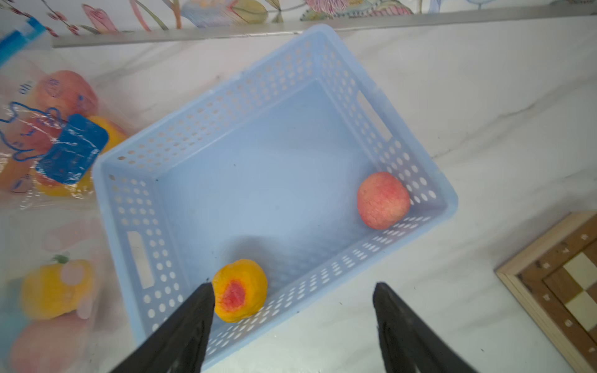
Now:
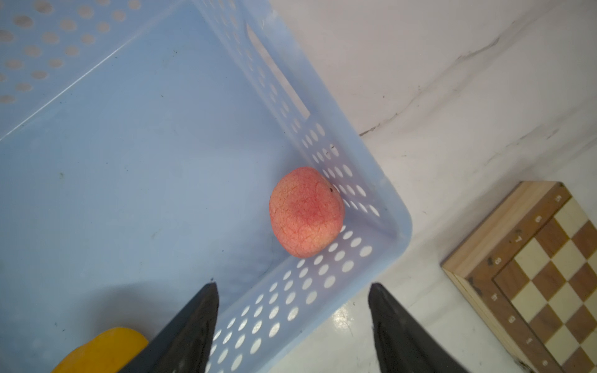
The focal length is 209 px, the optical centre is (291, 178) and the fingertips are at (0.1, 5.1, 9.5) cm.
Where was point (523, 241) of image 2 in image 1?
[570, 253]
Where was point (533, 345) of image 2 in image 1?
out of view
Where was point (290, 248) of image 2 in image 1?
[372, 217]
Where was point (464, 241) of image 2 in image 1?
[516, 254]
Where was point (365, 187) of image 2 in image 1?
[426, 177]
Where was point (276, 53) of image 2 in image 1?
[377, 105]
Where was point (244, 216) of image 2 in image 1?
[335, 203]
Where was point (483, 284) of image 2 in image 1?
[533, 283]
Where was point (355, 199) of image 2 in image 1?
[418, 192]
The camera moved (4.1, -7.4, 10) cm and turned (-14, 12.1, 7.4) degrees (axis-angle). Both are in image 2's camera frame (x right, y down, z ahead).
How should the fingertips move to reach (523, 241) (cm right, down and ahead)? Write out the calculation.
Match in image 1: (570, 253)
Lens distortion: small
Corrected for the turn = (570, 253) rotated by (14, -12.1, -7.4) degrees = (470, 164)
Shift in y = 164 - 241 = -77 px
Pixels from centre = 164 - 178 = -14 px
Depth = (focal length · move down - pixels from centre · move ahead) / shift = (209 · (-7.4) - (-14) · 10) / (-77) = (-1546.6 - (-140)) / (-77) = -1406.6 / (-77) = 18.3 cm
Right of the camera ≈ 20.3 cm
Down from the camera ≈ 5.2 cm
From the fingertips = (right, down, depth) - fingertips = (20.3, 5.2, 18.3) - (0.1, 5.1, 9.5) = (20.2, 0.1, 8.8) cm
Is that point where the fingertips would close? no
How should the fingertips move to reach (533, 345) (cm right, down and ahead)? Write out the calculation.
Match in image 1: out of view, so can't triangulate
Depth ≈ 18.6 cm
Right of the camera ≈ 21.5 cm
Down from the camera ≈ 13.8 cm
From the fingertips = (right, down, depth) - fingertips = (21.5, 13.8, 18.6) - (0.1, 5.1, 9.5) = (21.4, 8.7, 9.1) cm
Is that point where the fingertips would close? no
